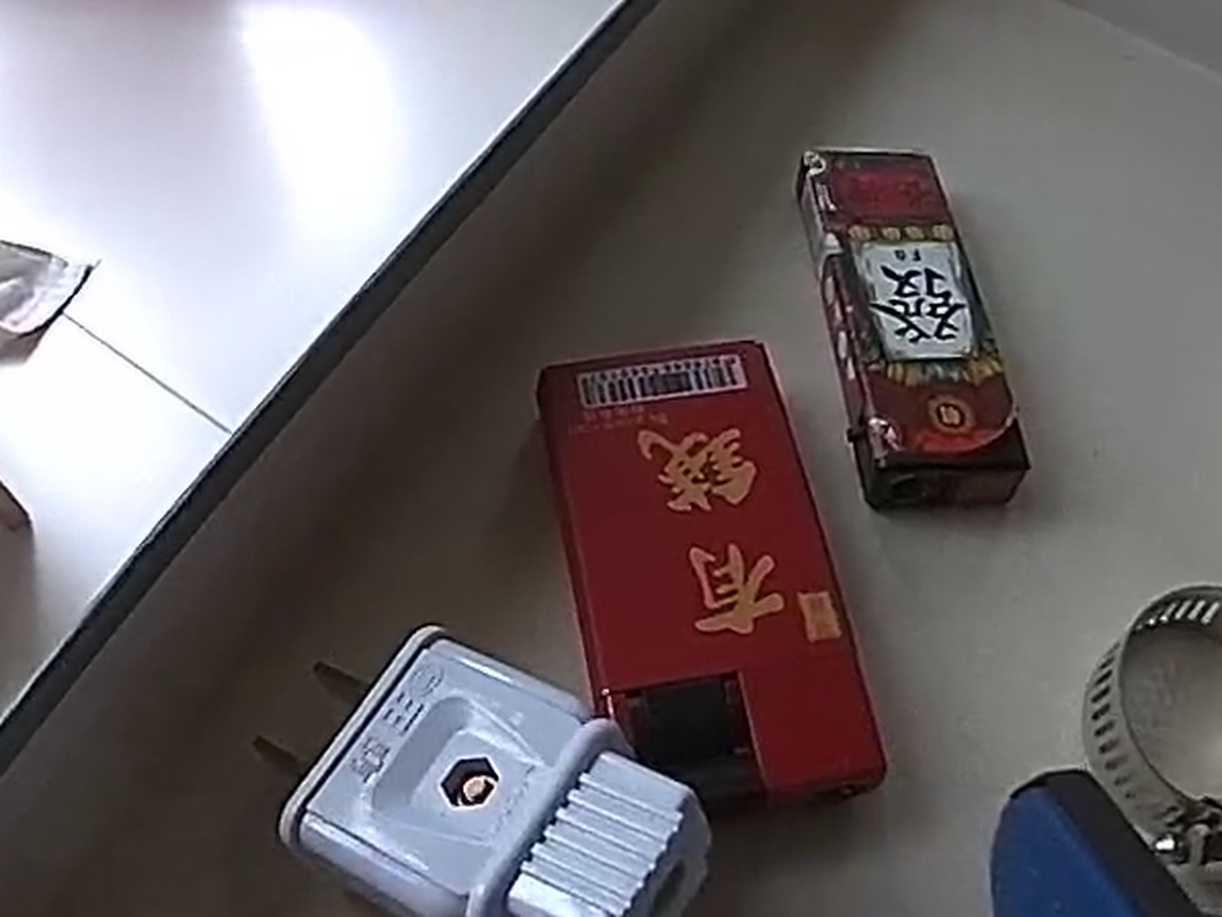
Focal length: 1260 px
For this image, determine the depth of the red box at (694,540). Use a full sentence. The red box at (694,540) sits 16.1 cm from the camera.
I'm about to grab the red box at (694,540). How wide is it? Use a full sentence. The real width of the red box at (694,540) is roughly 3.5 cm.
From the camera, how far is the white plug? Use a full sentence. The distance between the lens and the white plug is 13.2 cm.
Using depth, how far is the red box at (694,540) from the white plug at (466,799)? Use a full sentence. In the real scene, the red box at (694,540) and the white plug at (466,799) are separated by 4.9 cm, point to point.
